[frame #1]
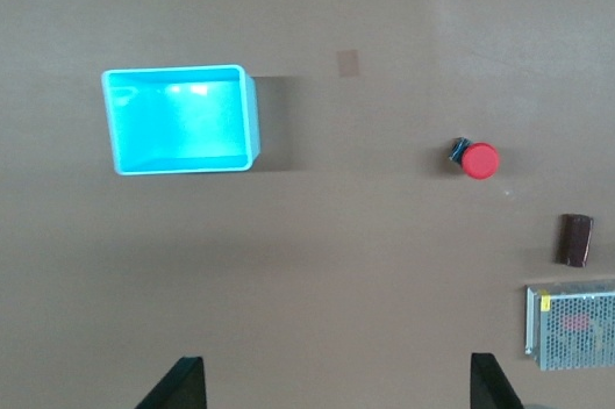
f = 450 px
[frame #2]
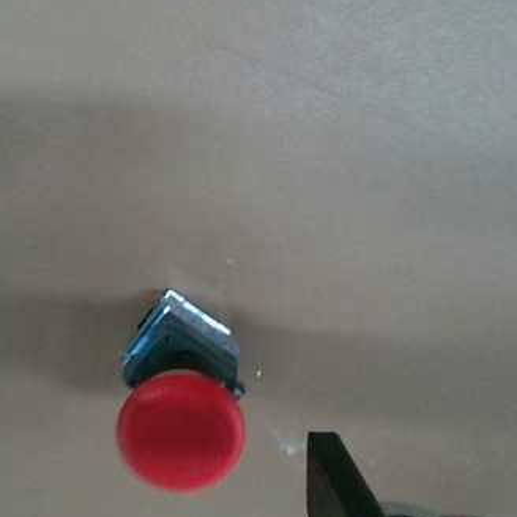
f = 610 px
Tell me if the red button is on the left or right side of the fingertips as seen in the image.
Right.
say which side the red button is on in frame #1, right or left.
Right.
